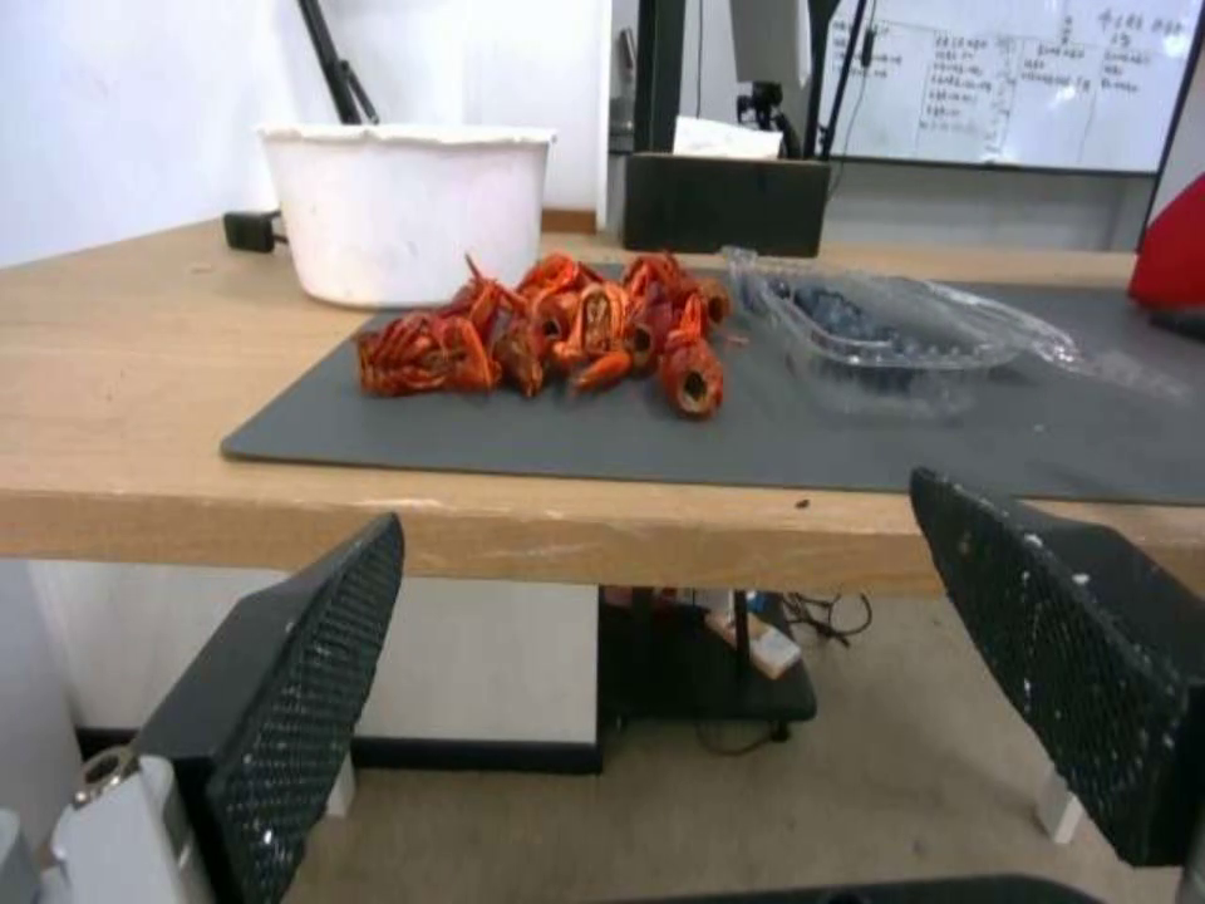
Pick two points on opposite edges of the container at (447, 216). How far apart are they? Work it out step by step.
Physical span: about 18.6 cm
Endpoints: (281, 214), (540, 218)
Span in the image = sqrt((540 - 281)^2 + (218 - 214)^2) = 259 px
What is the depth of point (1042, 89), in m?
2.512
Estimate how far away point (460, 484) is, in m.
0.238
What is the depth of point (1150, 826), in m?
0.070
